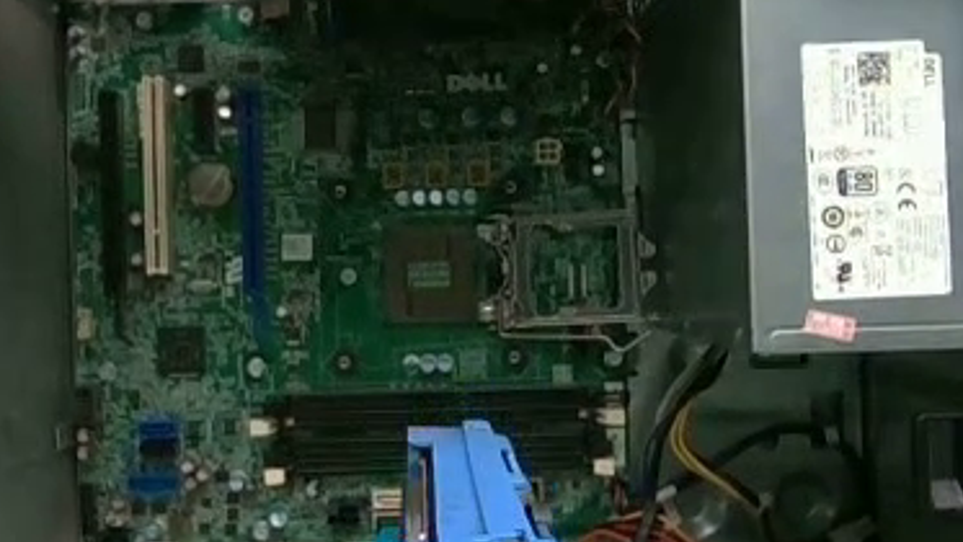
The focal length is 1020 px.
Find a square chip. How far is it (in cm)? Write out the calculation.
Position in the image: (427, 259)
Edge pixels: (429, 225), (429, 321)
Apparent span = 321 − 225 = 96 px
Physical span ≈ 4.2 cm
Depth = focal length × physical span ÷ apparent span = 1020 × 4.2 ÷ 96 = 44.6 cm
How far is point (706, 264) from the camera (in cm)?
35.6
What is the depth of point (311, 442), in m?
0.447
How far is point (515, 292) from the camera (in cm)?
44.6
